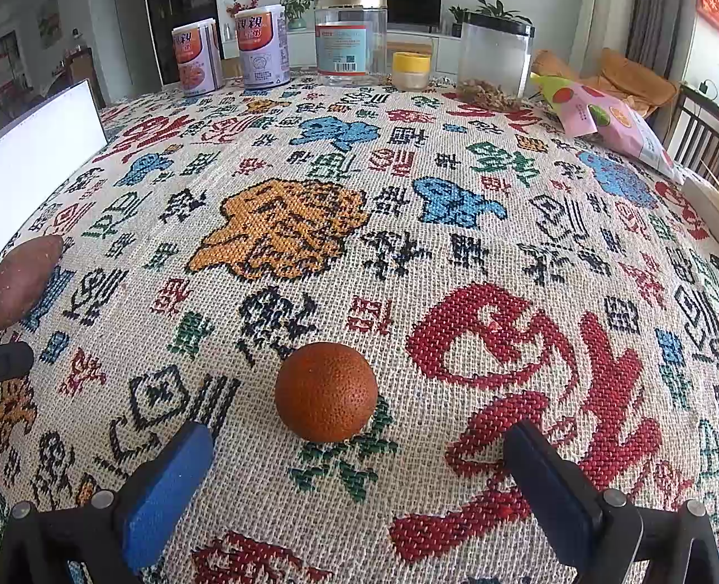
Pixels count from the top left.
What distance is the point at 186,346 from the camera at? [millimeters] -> 128 mm
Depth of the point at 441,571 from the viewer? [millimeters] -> 74 mm
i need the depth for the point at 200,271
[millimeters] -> 156 mm
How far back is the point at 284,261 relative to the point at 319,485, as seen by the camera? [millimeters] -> 66 mm
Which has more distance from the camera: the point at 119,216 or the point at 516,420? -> The point at 119,216
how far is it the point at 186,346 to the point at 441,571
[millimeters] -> 125 mm
